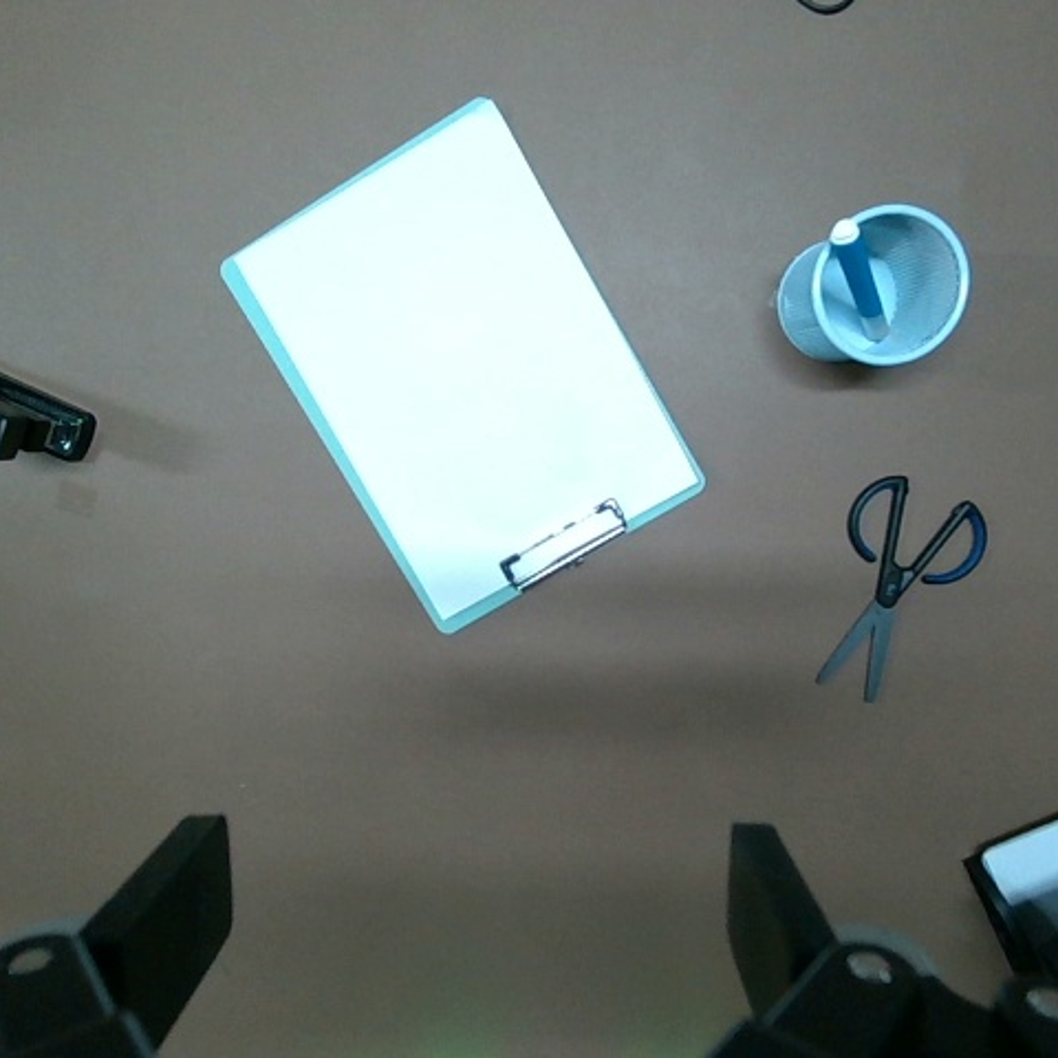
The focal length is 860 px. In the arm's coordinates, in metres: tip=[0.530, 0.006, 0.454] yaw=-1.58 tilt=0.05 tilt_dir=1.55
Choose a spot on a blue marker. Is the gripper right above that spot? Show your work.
Blue marker: at (849, 247)
Going straight down, the gripper lands at: (555, 543)
Offset right in the picture ~ 0.171 m
Offset up in the picture ~ 0.180 m
Picture right, in the arm's axes = (cos(yaw), sin(yaw)) = (cos(-1.58), sin(-1.58)) = (-0.009, -1.000)
Picture up, in the arm's axes = (-sin(yaw), cos(yaw)) = (1.000, -0.009)
Move = offset right * picture right + offset up * picture up = 0.171 * (-0.009, -1.000) + 0.180 * (1.000, -0.009) = (0.178, -0.173) m
Target = tip + move = (0.530, 0.006) + (0.178, -0.173) = (0.708, -0.167) m
Distance to move = sqrt(0.178**2 + (-0.173)**2) = 0.248 m
Lined up (within 0.02 m)? 0.248 >= 0.02, so no
